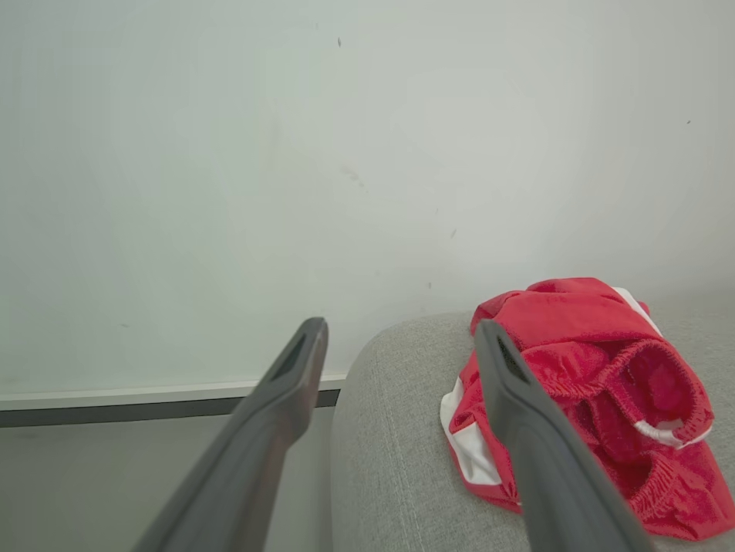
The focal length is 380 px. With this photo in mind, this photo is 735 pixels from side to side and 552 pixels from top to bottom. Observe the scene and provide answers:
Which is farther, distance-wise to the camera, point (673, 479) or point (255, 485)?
point (673, 479)

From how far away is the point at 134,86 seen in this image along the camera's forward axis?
0.487m

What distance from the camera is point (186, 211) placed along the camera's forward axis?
553mm

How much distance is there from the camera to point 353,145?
53.8 centimetres

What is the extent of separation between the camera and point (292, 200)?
56.1 centimetres

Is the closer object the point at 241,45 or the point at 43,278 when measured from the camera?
the point at 241,45

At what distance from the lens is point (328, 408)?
0.703 metres

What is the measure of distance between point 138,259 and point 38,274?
0.454 feet

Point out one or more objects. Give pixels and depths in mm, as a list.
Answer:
- pale wall (299, 154): 536 mm
- dark baseboard (107, 408): 670 mm

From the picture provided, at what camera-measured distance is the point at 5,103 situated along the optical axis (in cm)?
47.9

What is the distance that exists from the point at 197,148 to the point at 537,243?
530mm

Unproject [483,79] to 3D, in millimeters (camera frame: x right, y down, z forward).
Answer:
(157, -265, 514)

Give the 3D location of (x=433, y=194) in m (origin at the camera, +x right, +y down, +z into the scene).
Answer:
(0.099, -0.123, 0.575)

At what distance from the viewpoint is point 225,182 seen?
21.39 inches

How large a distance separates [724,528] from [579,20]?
0.584 meters

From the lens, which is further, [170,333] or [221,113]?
[170,333]

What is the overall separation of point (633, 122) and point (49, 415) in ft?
3.490

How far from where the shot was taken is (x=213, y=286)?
1.983 ft
